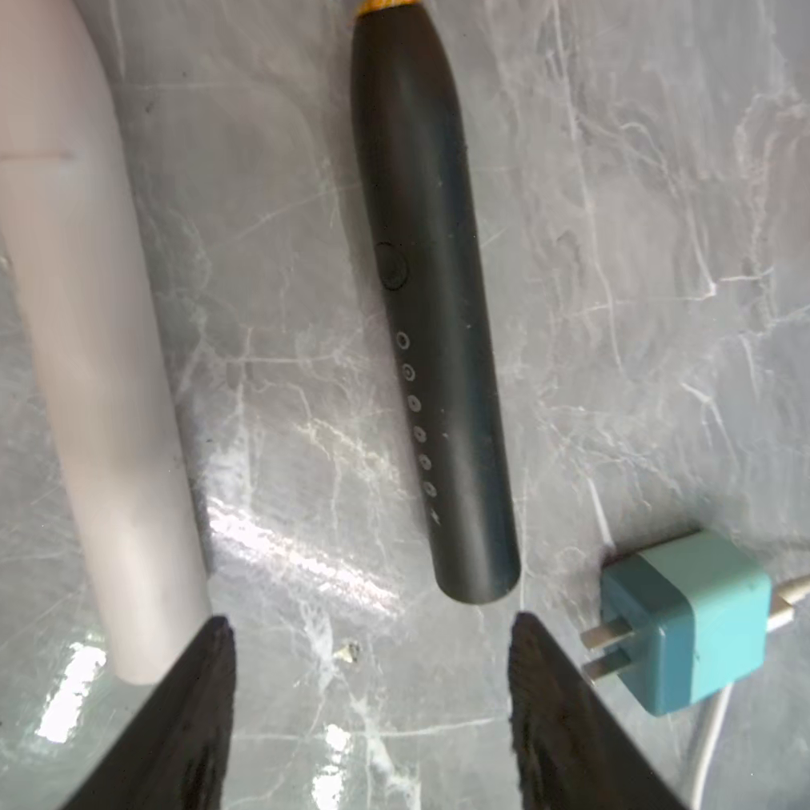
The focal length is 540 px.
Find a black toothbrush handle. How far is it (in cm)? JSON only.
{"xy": [411, 145], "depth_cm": 10.9}
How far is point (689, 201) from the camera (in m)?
0.155
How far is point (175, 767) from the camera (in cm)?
6.3
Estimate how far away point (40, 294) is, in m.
0.098
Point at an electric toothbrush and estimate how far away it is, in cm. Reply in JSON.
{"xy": [37, 89], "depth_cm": 9.1}
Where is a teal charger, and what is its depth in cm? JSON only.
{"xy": [683, 595], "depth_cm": 16.6}
